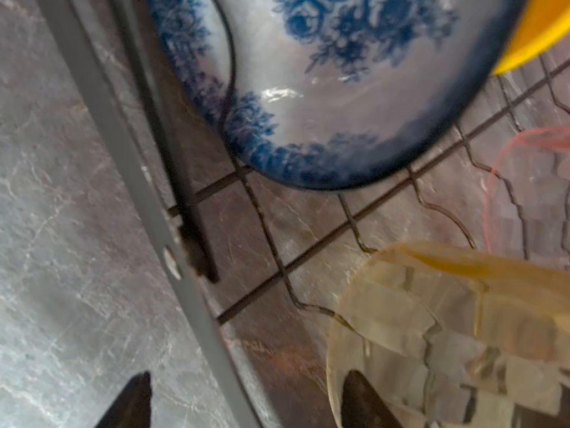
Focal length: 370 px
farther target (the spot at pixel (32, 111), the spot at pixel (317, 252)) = the spot at pixel (317, 252)
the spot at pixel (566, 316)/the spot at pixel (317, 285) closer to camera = the spot at pixel (566, 316)
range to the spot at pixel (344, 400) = 10.2 centimeters
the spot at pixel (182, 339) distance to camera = 14.3 centimeters
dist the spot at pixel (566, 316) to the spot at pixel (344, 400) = 5.6 centimeters
